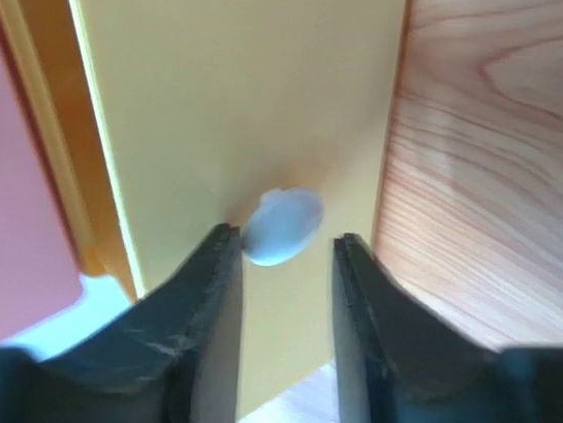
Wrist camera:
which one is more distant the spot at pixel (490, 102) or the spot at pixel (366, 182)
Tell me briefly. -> The spot at pixel (366, 182).
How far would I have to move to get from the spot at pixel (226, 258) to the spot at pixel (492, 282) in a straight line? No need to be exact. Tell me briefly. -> About 67 mm, straight-line.
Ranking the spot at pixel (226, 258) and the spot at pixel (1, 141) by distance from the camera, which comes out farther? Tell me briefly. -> Probably the spot at pixel (1, 141).
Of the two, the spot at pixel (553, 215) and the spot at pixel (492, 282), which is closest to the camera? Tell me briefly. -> The nearer one is the spot at pixel (553, 215).
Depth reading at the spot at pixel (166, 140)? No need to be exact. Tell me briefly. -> 128 mm.
